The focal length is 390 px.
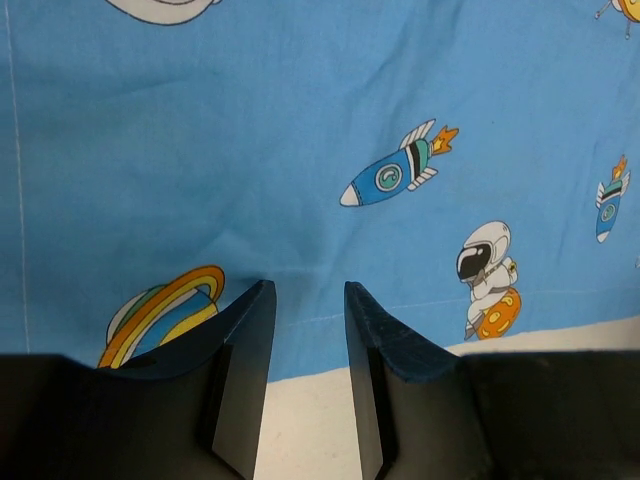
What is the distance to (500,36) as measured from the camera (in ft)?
0.51

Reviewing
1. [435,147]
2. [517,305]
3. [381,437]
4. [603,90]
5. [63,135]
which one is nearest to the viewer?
[381,437]

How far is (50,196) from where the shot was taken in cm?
11.0

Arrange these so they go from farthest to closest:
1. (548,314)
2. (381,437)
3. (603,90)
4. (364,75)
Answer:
(548,314) → (603,90) → (364,75) → (381,437)

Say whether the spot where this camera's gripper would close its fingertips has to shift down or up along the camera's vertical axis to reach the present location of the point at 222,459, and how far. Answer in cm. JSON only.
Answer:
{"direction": "down", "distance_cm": 2.6}

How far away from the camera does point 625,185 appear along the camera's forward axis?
238 mm

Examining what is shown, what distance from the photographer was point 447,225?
185 millimetres

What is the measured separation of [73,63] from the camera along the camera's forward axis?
101 mm

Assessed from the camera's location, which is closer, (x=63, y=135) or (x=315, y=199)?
(x=63, y=135)

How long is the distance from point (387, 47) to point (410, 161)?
0.04m

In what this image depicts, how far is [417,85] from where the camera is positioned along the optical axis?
0.15m

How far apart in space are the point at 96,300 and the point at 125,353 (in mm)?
24

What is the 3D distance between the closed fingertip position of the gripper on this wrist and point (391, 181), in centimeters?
5.5

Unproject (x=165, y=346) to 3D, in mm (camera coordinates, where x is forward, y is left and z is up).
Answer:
(85, 34, -22)

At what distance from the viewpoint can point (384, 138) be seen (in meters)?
0.15

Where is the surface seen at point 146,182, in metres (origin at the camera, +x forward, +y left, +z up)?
(0.120, 0.054, 0.019)

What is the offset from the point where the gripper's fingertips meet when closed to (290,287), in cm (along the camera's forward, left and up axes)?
(1.0, 0.7, -0.1)

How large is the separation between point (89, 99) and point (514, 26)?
6.22 inches

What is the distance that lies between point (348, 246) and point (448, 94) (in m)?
0.07

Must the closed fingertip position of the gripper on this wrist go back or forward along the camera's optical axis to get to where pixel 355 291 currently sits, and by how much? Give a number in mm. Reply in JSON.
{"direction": "back", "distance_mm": 22}

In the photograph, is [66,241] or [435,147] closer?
[66,241]

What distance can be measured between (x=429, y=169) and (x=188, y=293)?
0.359ft

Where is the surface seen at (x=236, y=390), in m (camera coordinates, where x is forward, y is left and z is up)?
(0.087, 0.019, -0.032)

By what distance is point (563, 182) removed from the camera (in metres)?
0.21

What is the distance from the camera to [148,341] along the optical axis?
14.1 centimetres

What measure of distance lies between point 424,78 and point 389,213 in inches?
2.13
